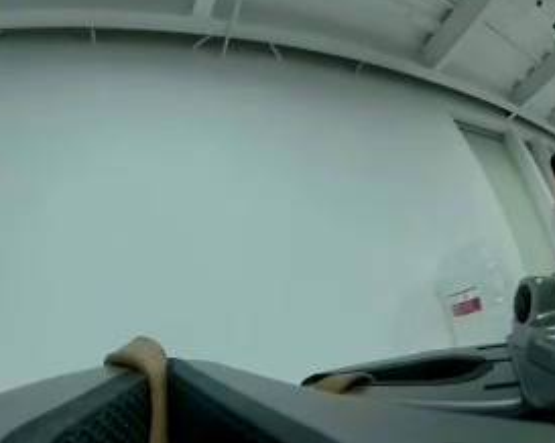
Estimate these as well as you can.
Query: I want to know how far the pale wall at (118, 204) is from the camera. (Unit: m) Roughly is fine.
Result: around 1.2 meters
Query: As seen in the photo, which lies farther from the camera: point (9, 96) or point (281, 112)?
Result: point (281, 112)
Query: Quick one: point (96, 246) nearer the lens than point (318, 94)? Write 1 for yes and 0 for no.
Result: 1
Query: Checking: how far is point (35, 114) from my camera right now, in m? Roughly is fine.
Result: around 1.1 meters
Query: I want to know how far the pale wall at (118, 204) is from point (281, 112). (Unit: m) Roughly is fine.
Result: around 1.1 meters
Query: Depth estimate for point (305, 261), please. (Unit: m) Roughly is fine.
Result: around 1.5 meters
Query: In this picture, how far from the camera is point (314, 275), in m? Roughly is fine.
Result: around 1.4 meters
